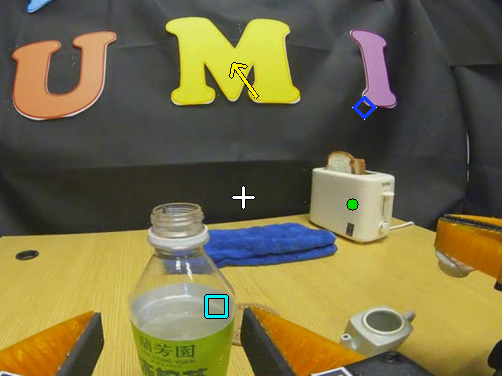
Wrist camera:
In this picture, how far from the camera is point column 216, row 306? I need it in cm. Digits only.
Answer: 12.9
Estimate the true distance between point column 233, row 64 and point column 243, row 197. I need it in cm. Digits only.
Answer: 38.0
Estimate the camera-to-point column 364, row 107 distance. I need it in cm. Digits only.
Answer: 77.7
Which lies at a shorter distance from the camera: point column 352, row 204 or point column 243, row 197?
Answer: point column 352, row 204
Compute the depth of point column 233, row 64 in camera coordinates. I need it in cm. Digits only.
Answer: 63.6
